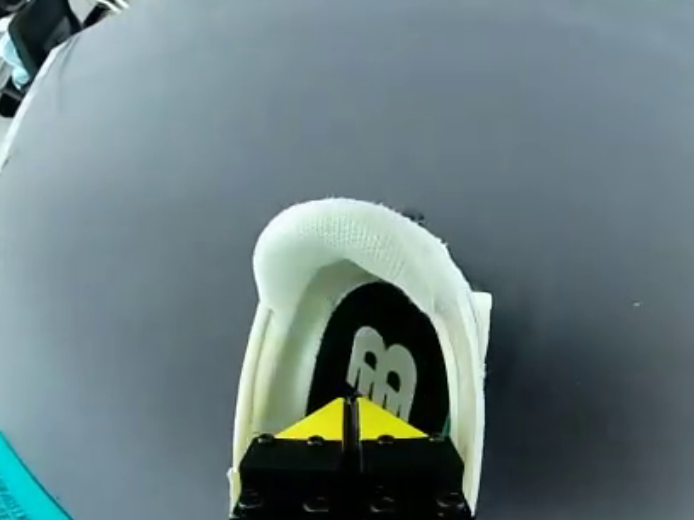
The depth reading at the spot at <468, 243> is 18cm.
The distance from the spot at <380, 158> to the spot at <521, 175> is 8cm.
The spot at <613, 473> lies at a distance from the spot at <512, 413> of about 8cm.
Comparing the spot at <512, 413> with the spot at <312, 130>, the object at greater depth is the spot at <312, 130>.
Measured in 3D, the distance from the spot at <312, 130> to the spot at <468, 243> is 12cm.
